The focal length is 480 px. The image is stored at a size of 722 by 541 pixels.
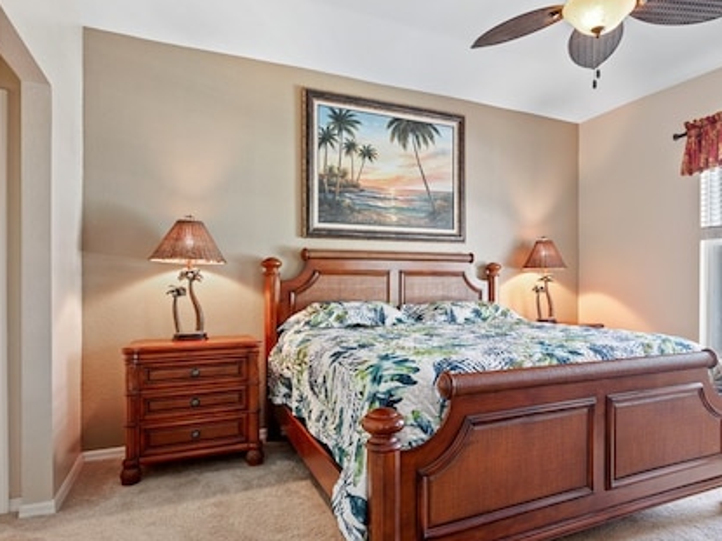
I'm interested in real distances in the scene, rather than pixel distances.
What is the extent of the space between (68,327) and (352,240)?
1929 mm

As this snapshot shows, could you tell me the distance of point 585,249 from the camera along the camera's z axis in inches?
182

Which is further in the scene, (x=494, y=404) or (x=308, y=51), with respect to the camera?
(x=308, y=51)

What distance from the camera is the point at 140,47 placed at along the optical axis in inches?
137

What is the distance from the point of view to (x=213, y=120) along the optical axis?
11.9 feet

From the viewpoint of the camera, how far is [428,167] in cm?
413

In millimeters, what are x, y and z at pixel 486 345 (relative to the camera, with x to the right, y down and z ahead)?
(612, 360, 2266)

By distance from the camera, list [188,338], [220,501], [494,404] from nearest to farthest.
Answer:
[494,404], [220,501], [188,338]

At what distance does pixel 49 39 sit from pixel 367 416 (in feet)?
8.13

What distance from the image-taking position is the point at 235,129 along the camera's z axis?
367 cm

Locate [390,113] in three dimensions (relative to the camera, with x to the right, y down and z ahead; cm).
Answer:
(27, -130, 401)

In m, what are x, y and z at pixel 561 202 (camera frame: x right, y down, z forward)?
(2.03, -0.68, 4.66)

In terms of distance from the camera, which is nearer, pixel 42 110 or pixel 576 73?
pixel 42 110

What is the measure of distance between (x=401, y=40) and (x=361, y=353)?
2460mm

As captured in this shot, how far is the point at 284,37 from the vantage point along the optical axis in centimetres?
348

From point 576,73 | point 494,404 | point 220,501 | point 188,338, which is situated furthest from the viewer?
point 576,73

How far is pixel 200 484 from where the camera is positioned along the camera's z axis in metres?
2.84

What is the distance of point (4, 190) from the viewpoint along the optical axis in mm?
2635

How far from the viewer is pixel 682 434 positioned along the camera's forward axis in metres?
2.07

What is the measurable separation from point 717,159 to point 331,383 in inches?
127

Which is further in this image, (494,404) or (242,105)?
(242,105)

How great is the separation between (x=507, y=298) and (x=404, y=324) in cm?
143

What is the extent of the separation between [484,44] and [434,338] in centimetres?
156
